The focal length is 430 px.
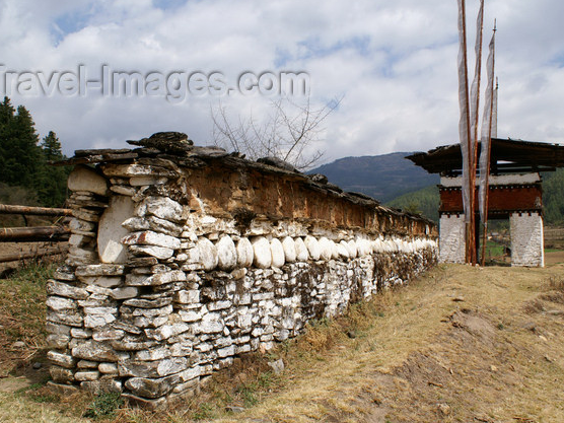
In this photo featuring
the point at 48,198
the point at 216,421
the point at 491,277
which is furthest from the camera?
the point at 48,198

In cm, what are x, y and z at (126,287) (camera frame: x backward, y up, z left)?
(-428, -76, 155)

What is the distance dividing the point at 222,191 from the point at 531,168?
22708 mm

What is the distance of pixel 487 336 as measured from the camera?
23.9 ft

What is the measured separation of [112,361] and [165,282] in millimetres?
933

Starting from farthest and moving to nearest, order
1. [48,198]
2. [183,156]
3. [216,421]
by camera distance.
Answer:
[48,198], [183,156], [216,421]

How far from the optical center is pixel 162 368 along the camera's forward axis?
4129 millimetres

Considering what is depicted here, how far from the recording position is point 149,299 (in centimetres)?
419

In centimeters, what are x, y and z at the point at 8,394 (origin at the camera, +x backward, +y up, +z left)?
(-437, -187, 280)

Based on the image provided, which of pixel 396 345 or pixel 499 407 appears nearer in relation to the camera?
pixel 499 407

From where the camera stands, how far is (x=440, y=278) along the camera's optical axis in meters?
14.4

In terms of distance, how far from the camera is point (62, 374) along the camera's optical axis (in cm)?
436

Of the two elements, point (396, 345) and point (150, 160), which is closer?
point (150, 160)

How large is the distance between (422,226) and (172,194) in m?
15.5

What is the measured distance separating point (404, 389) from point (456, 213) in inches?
835

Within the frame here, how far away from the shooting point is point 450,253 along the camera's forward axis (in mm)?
24720

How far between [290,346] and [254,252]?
4.99ft

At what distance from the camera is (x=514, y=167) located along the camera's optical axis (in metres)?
23.9

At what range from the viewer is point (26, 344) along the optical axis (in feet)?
19.0

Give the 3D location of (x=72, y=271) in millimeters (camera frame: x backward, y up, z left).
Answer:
(-4557, -637, 2230)

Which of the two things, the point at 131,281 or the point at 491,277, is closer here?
the point at 131,281

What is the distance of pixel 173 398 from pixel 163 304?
3.01ft

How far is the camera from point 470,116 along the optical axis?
662 inches
